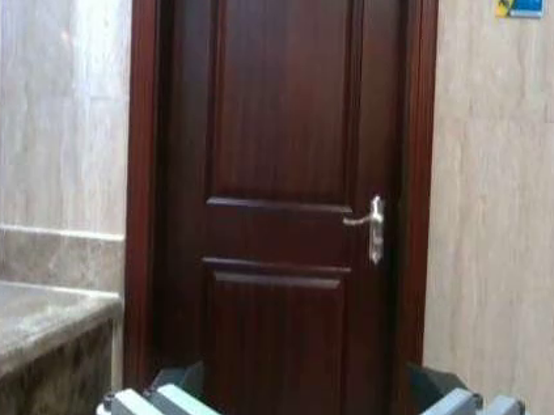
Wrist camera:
1. What depth would a depth sensor at the camera report for the spot at pixel (43,187) in m? Roughly is fine.
1.2 metres
2. Camera distance of the spot at pixel (397,39) in m? Roughly is fine.
1.3 metres
3. What's the as-the-crow-flies distance from the spot at pixel (101,236) to the spot at pixel (332,46) in m? Roughly is fine.
0.8 metres
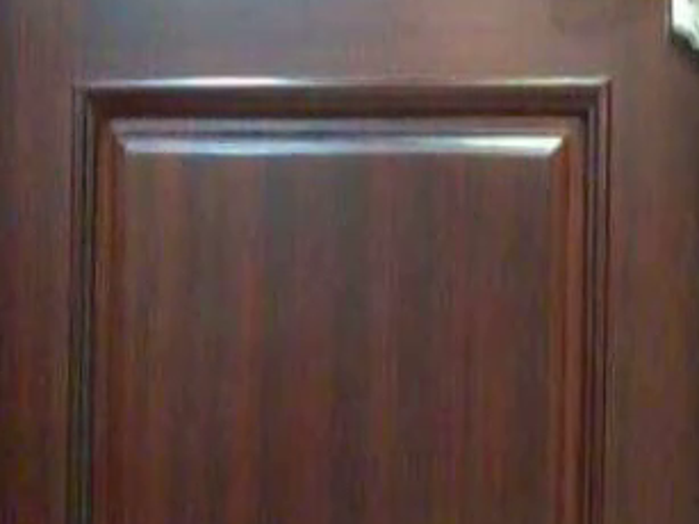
4. What depth would a depth sensor at the camera report for the spot at pixel (306,208) in m? Roughly is fine.
0.6 metres
5. Camera distance of the spot at pixel (681,190) in m? Roughly is fine.
0.6 metres
6. What's the as-the-crow-flies distance from the spot at pixel (194,393) to the spot at pixel (681,190) in m? Roughly is fine.
0.4 metres
